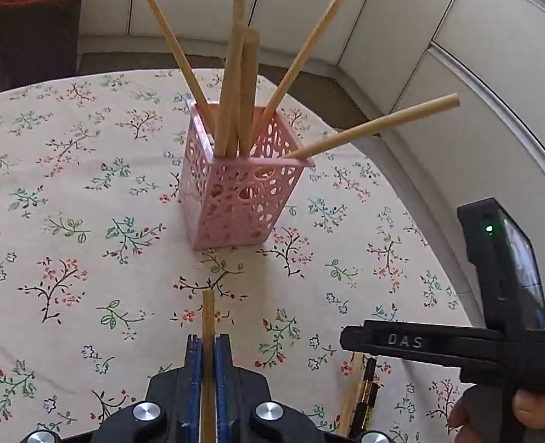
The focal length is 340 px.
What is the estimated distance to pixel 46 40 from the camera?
2.057 feet

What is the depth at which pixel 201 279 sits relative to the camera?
0.854 ft

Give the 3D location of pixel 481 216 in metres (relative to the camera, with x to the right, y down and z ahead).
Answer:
(0.125, -0.007, 0.174)

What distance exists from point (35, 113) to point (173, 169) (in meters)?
0.196

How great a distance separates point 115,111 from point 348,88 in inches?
43.87

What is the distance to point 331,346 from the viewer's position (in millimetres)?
260

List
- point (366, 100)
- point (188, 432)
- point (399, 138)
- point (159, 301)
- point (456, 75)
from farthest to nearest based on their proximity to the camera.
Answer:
1. point (366, 100)
2. point (399, 138)
3. point (456, 75)
4. point (159, 301)
5. point (188, 432)

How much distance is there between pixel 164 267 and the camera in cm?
25.5

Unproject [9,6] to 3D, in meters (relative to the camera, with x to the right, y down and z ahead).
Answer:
(-0.573, -0.548, 0.496)

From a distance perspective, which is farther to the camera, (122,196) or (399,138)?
(399,138)

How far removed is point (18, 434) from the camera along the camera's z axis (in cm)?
13.5

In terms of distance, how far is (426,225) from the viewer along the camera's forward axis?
90.5 cm

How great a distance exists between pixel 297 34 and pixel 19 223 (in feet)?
3.897

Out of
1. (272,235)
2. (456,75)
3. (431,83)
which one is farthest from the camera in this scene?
(431,83)

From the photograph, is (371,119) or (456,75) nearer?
(456,75)

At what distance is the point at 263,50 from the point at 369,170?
922 millimetres

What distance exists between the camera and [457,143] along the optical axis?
815mm

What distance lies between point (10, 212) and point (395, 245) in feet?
1.302

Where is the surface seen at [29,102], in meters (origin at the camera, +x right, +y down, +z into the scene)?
(-0.293, -0.162, 0.326)

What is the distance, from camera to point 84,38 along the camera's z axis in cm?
89.0

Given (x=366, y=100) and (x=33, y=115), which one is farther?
(x=366, y=100)

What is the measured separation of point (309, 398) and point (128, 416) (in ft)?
0.641

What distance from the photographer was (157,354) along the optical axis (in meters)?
0.209
